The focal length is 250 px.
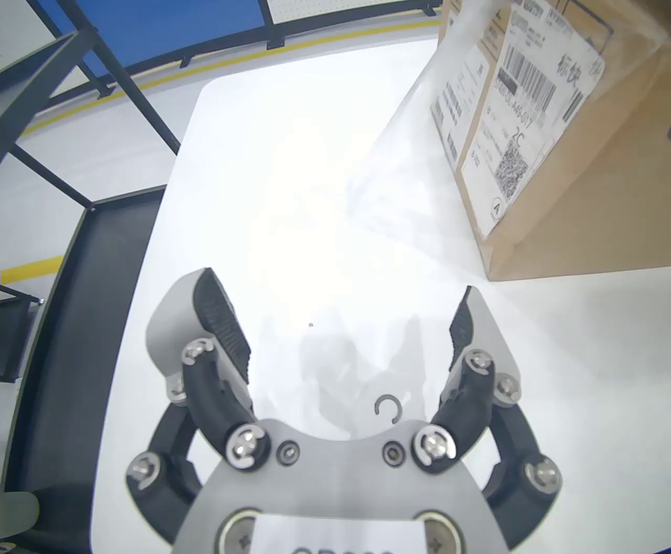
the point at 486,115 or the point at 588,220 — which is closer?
the point at 588,220

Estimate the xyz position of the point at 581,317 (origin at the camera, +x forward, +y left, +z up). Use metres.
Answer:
(0.174, -0.176, -0.030)

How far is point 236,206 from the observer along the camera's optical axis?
0.877 feet

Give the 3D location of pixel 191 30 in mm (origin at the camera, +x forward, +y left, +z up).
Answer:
(1686, 1113, 1812)

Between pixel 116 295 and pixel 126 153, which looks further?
pixel 126 153

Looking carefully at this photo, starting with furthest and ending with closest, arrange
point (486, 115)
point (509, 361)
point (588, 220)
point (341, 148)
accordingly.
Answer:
point (341, 148) > point (486, 115) > point (588, 220) > point (509, 361)

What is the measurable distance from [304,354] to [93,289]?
0.651m

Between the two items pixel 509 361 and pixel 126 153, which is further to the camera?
pixel 126 153

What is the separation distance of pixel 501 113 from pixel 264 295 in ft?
0.707

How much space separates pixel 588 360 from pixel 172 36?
2.788 m

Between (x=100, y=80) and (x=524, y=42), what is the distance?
3.006 meters

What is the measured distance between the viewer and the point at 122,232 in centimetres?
61.6

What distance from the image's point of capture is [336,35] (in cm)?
179.6

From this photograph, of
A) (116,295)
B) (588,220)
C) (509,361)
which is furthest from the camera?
(116,295)

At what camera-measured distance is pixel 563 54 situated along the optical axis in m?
0.093

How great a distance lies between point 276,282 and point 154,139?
1853mm

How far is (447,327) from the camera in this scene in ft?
0.609

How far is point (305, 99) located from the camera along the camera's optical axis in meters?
0.335

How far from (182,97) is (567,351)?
2368mm

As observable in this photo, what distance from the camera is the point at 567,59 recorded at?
0.091 m

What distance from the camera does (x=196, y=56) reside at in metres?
1.916

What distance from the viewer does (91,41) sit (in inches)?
13.70

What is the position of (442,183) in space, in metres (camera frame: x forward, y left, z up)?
(0.242, -0.098, 0.091)
